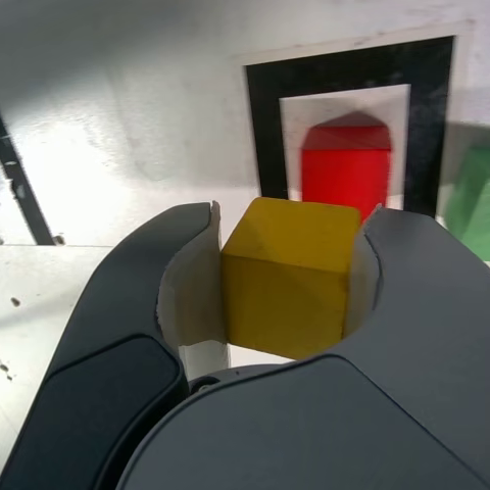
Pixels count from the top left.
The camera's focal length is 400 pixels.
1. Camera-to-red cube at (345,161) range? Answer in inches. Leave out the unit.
7.0
